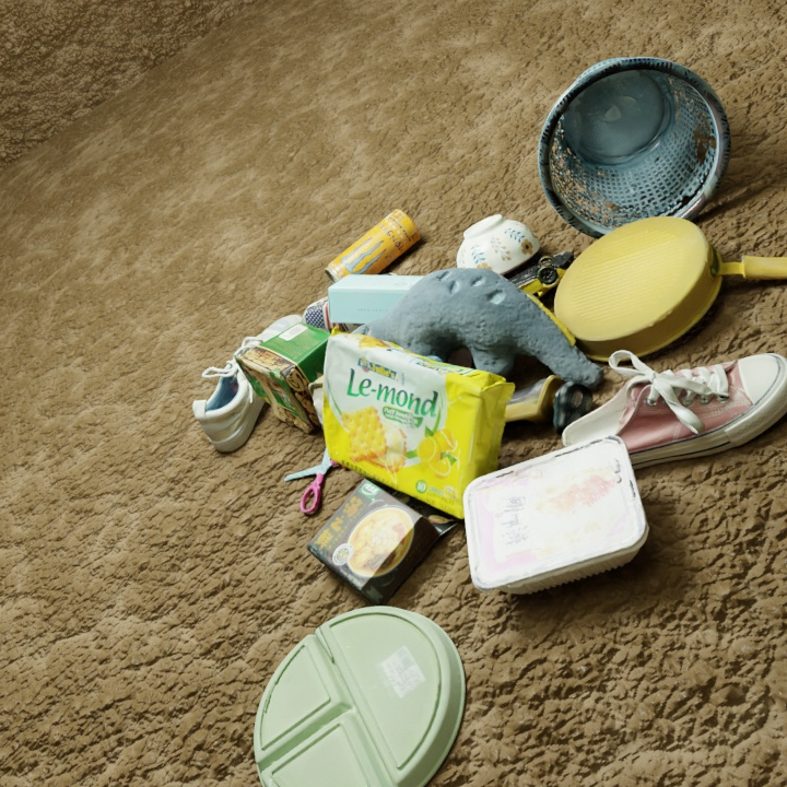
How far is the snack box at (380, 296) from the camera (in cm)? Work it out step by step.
Opposite edges: (328, 287), (411, 287)
Real size: about 10.9 cm
Size in the image = 411 - 328 = 83 px
Focal length: about 1000 px
Distance from the camera = focal length * real size / size in the image = 1000 * 10.9 / 83 = 131.3 cm
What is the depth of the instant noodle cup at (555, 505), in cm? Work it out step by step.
Opposite edges: (466, 544), (639, 493)
Real size: about 17.5 cm
Size in the image = sqrt((639 - 466)^2 + (544 - 493)^2) = 180 px
Distance from the camera = focal length * real size / size in the image = 1000 * 17.5 / 180 = 97.2 cm
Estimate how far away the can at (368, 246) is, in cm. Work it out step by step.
Opposite edges: (333, 282), (411, 218)
Real size: about 15.1 cm
Size in the image = sqrt((411 - 333)^2 + (282 - 218)^2) = 101 px
Distance from the camera = focal length * real size / size in the image = 1000 * 15.1 / 101 = 149.5 cm
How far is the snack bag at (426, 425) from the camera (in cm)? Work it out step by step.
Opposite edges: (316, 406), (498, 462)
Real size: about 21.0 cm
Size in the image = sqrt((498 - 316)^2 + (462 - 406)^2) = 190 px
Distance from the camera = focal length * real size / size in the image = 1000 * 21.0 / 190 = 110.5 cm
